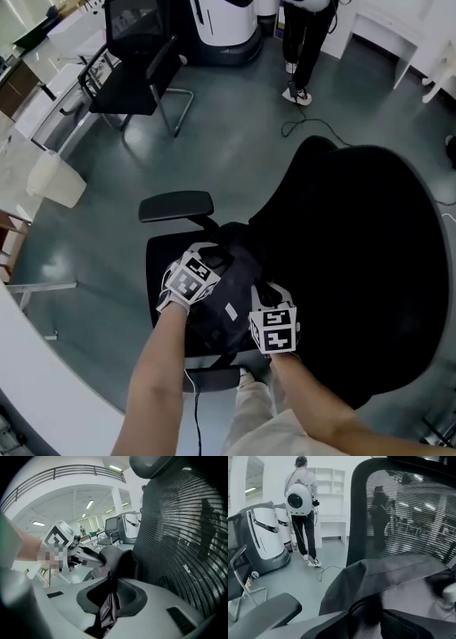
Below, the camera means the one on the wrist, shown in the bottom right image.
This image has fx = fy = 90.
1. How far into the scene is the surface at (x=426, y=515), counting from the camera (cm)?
I'd estimate 14.2 cm.
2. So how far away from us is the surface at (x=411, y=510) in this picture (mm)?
It's 164 mm away.
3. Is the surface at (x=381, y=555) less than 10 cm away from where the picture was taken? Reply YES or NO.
NO
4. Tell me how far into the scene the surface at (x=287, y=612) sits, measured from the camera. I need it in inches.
6.1 in, roughly.
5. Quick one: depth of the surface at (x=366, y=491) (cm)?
Roughly 22.4 cm.
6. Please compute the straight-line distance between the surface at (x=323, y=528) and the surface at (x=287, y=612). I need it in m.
Estimated: 2.410 m.
